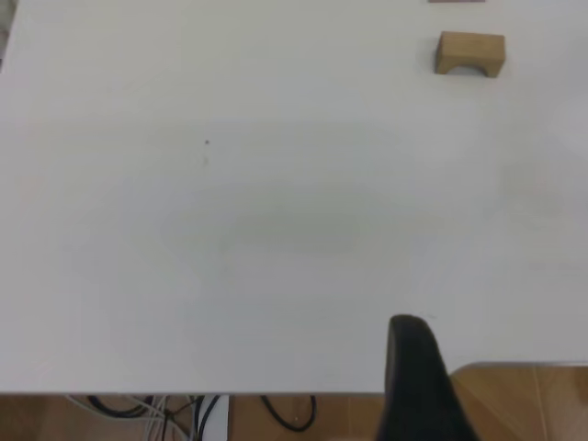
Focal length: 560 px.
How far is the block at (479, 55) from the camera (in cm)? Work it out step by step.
True size ≈ 6.1 cm
Opposite edges: (437, 52), (505, 57)
Size in pixels = √((505 − 437)² + (57 − 52)²) = 68 px
Distance from the camera = focal length × true size ÷ size in pixels = 560 × 6.1 ÷ 68 = 50.2 cm
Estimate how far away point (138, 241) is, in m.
0.495
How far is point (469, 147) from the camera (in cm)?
52.2
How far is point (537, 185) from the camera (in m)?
0.506
